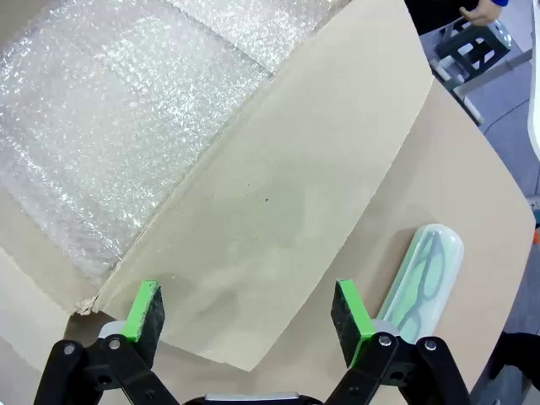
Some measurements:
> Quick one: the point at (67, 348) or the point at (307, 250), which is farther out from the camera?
point at (307, 250)
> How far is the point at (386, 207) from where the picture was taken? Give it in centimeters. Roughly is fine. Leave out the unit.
28
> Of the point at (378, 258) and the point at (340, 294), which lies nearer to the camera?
point at (340, 294)
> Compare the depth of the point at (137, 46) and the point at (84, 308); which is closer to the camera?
point at (84, 308)
